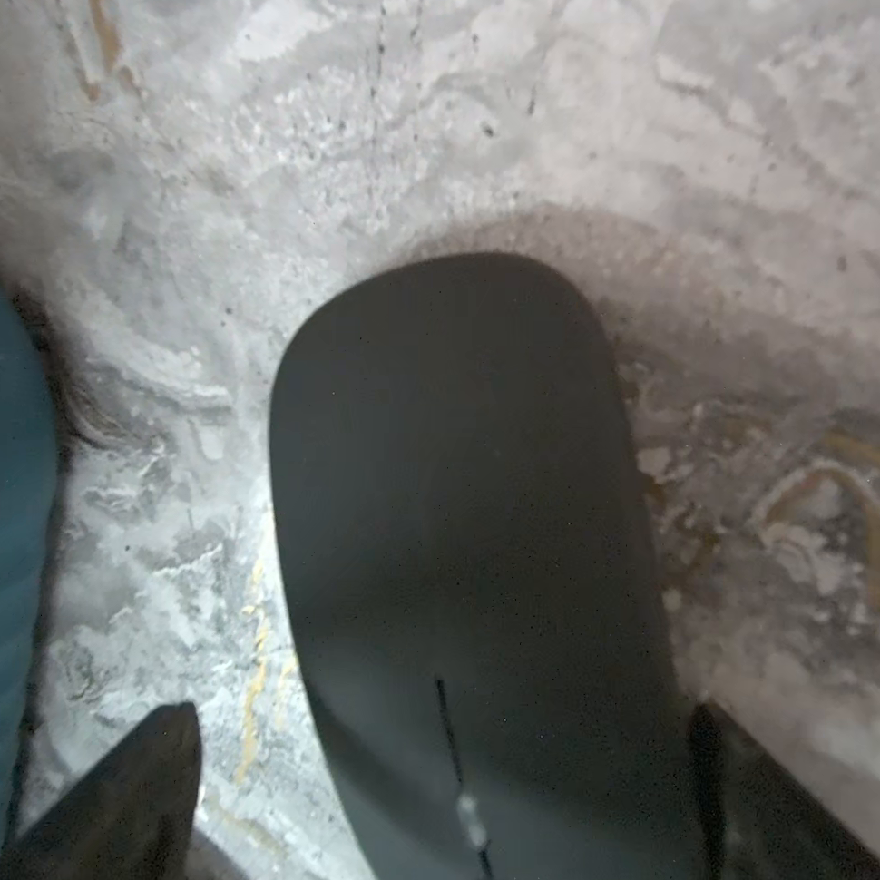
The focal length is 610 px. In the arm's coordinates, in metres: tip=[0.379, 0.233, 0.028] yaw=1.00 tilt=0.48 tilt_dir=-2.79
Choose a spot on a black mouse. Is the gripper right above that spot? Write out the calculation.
Black mouse: pixel (479, 629)
Spot straight below the gripper: (448, 736)
Gap right in the image ≈ 0.007 m
Gap up in the image ≈ 0.022 m
Image right, in the arm's axes = (cos(yaw), sin(yaw)) = (cos(1.00), sin(1.00)) = (0.540, 0.841)
Image up, in the arm's axes = (-sin(yaw), cos(yaw)) = (-0.841, 0.540)
Move = gap right * image right + gap up * image up = 0.007 * (0.540, 0.841) + 0.022 * (-0.841, 0.540) = (-0.015, 0.018) m
New position = tip + move = (0.379, 0.233) + (-0.015, 0.018) = (0.364, 0.251) m
Length of the move = sqrt((-0.015)^2 + 0.018^2) = 0.023 m
Lined up (within 0.02 m)? 0.023 >= 0.02, so no
